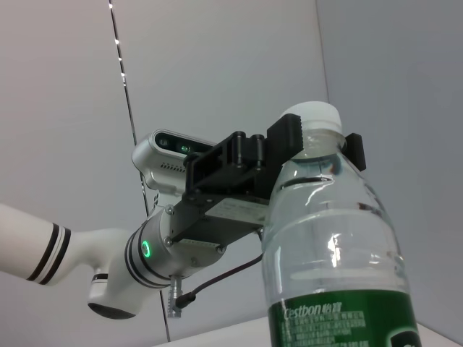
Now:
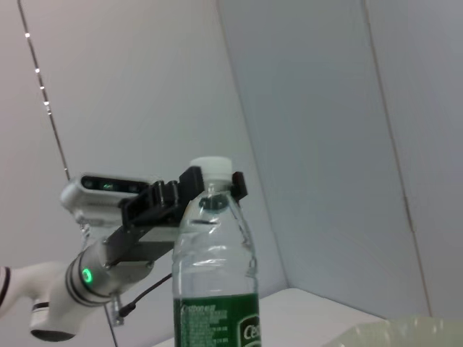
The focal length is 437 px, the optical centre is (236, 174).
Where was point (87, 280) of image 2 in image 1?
[146, 254]
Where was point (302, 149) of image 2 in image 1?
[402, 137]
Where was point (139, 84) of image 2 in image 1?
[223, 49]
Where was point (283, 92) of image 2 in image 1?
[387, 69]
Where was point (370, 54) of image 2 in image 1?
out of view
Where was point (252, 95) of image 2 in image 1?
[347, 71]
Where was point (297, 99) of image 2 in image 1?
[405, 77]
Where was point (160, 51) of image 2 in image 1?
[250, 15]
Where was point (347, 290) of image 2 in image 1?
[436, 307]
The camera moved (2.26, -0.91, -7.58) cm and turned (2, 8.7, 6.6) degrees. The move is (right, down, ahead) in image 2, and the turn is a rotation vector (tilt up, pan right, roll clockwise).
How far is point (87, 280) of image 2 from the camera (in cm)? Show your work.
In image 1: (146, 254)
Lens distortion: small
Without the rotation = (146, 254) rotated by (-2, -8.7, -6.6) degrees = (85, 288)
Parallax in y = 288 - 280 = 8 px, too small to triangulate
Estimated depth ≈ 42.2 cm
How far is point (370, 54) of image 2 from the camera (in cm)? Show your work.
In image 1: out of view, so can't triangulate
Estimated depth ≈ 56.8 cm
